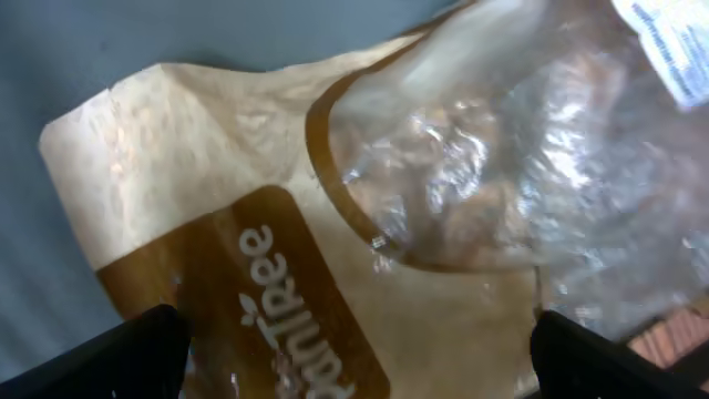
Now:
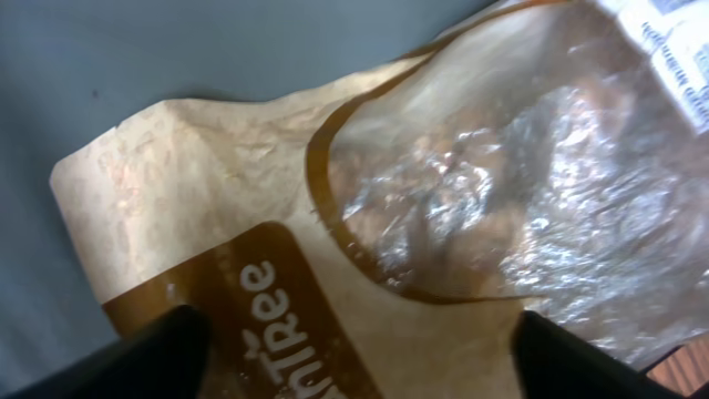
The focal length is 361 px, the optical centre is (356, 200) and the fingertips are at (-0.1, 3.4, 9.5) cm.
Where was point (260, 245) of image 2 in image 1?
[260, 209]
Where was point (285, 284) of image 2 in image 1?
[283, 248]
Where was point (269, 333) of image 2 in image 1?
[267, 297]
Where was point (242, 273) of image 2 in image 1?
[240, 237]
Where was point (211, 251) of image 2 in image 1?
[209, 214]
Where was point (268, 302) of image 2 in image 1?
[267, 266]
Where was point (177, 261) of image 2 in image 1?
[174, 225]
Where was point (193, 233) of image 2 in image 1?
[191, 196]
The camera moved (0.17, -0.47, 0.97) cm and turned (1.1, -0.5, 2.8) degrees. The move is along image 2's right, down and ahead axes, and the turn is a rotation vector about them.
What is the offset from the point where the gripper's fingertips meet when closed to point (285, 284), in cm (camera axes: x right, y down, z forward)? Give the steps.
Match in image 1: (283, 248)
Lens distortion: small
Without the rotation = (283, 248) rotated by (-1.1, 0.5, -2.8) degrees = (289, 258)
Disparity in y = 258 − 284 = -26 px
Pixels from centre = 258 − 200 = 58 px
Depth = (focal length × move down − pixels from centre × move ahead) / disparity = (361 × (-0.47) − 58 × 0.97) / (-26) = (-169.67 − 56.26) / (-26) = -225.93 / (-26) = 8.7 cm
Right of the camera = (x − centre x) × depth / focal length = (285 − 356) × 8.7 / 361 = -1.7 cm
Down from the camera = (y − centre y) × depth / focal length = (284 − 200) × 8.7 / 361 = 2.0 cm
From the fingertips = (right, down, depth) − fingertips = (-1.7, 2.0, 8.7) − (-0.1, 3.4, 9.5) = (-1.6, -1.4, -0.8) cm
Is that point where the fingertips would close? maybe
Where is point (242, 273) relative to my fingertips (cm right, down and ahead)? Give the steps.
Match in image 1: (240, 237)
Lens distortion: small
Without the rotation = (240, 237) rotated by (-1.1, 0.5, -2.8) degrees = (245, 249)
Disparity in y = 249 − 273 = -24 px
Pixels from centre = 249 − 200 = 49 px
Depth = (focal length × move down − pixels from centre × move ahead) / disparity = (361 × (-0.47) − 49 × 0.97) / (-24) = (-169.67 − 47.53) / (-24) = -217.2 / (-24) = 9.0 cm
Right of the camera = (x − centre x) × depth / focal length = (242 − 356) × 9.0 / 361 = -2.8 cm
Down from the camera = (y − centre y) × depth / focal length = (273 − 200) × 9.0 / 361 = 1.8 cm
From the fingertips = (right, down, depth) − fingertips = (-2.8, 1.8, 9.0) − (-0.1, 3.4, 9.5) = (-2.7, -1.6, -0.5) cm
Is that point where the fingertips would close? maybe
